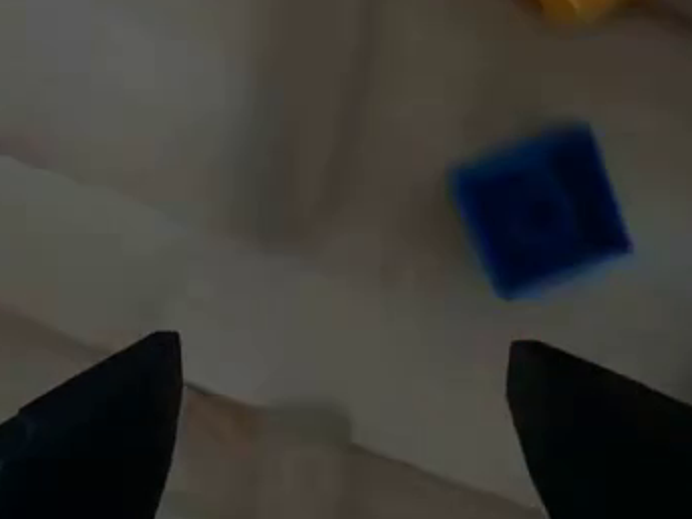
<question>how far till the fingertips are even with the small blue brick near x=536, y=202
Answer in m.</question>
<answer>0.047 metres.</answer>
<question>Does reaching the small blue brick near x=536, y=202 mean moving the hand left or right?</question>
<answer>Right.</answer>
